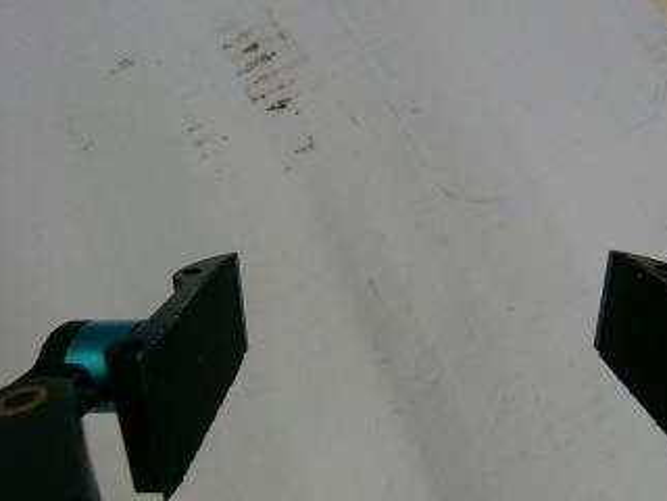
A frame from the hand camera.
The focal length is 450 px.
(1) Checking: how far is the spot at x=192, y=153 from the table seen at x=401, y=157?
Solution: 12.7 centimeters
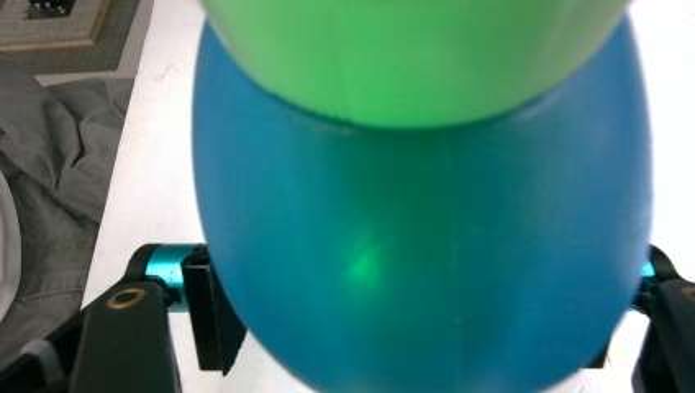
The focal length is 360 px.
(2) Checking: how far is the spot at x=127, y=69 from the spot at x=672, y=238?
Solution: 149.3 centimeters
